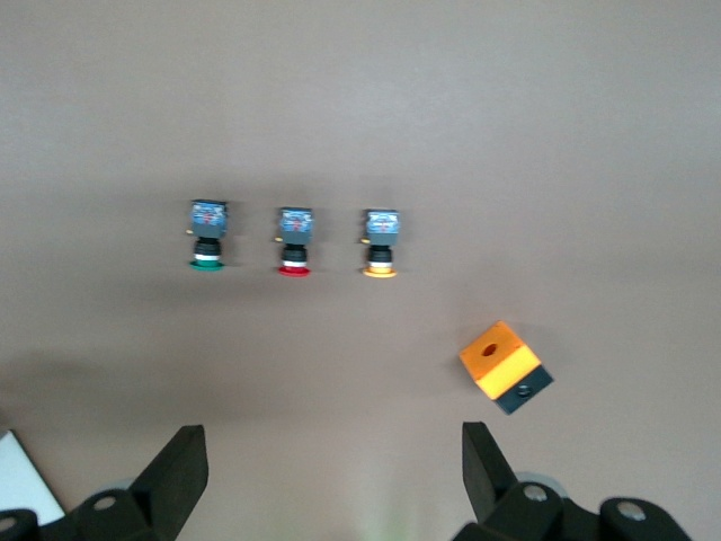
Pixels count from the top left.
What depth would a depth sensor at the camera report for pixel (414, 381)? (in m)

I'd estimate 0.583 m.

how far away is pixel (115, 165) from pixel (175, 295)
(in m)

About 0.161 m.

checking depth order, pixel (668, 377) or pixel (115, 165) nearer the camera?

That would be pixel (115, 165).

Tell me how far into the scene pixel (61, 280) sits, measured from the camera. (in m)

Its depth is about 0.510 m.

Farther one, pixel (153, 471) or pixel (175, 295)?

The more distant is pixel (175, 295).

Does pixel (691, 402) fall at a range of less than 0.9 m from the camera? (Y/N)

Y

